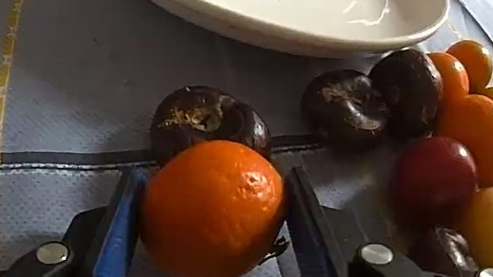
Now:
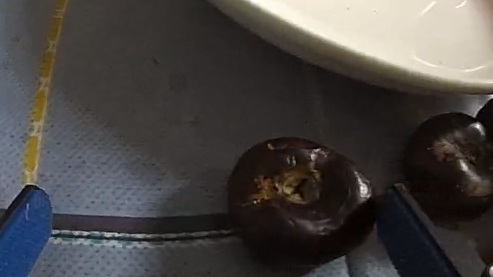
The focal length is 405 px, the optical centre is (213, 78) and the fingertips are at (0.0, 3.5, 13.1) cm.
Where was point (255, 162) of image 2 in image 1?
[173, 100]
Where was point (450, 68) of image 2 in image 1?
[342, 33]
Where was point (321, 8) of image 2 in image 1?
out of view
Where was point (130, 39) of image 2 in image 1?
[77, 24]
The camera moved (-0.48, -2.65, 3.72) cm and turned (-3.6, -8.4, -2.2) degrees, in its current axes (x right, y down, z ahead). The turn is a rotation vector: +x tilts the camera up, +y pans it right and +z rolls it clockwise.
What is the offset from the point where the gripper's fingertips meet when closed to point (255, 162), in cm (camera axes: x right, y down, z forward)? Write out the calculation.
Match in image 1: (173, 100)
Lens distortion: small
Corrected for the turn = (173, 100) rotated by (3.6, 8.4, 2.2) degrees = (232, 74)
Disparity in y = 74 - 162 = -88 px
Pixels from centre = 74 - 78 = -4 px
Depth = (focal length * move down - pixels from centre * move ahead) / disparity = (405 * (-2.65) - (-4) * 3.72) / (-88) = (-1073.25 - (-14.88)) / (-88) = -1058.37 / (-88) = 12.0 cm
Right of the camera = (x - centre x) * depth / focal length = (255 - 213) * 12.0 / 405 = 1.2 cm
Down from the camera = (y - centre y) * depth / focal length = (162 - 78) * 12.0 / 405 = 2.5 cm
From the fingertips = (right, down, depth) - fingertips = (1.2, 2.5, 12.0) - (0.0, 3.5, 13.1) = (1.2, -1.0, -1.1) cm
Would the fingertips close on that exact spot? maybe
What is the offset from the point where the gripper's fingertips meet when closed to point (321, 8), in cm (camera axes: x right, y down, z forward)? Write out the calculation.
Match in image 1: out of view, so can't triangulate
Depth by eye ~ 18.3 cm
Right of the camera ~ 5.1 cm
Down from the camera ~ -3.3 cm
From the fingertips = (right, down, depth) - fingertips = (5.1, -3.3, 18.3) - (0.0, 3.5, 13.1) = (5.1, -6.8, 5.2) cm
Would the fingertips close on that exact spot? no
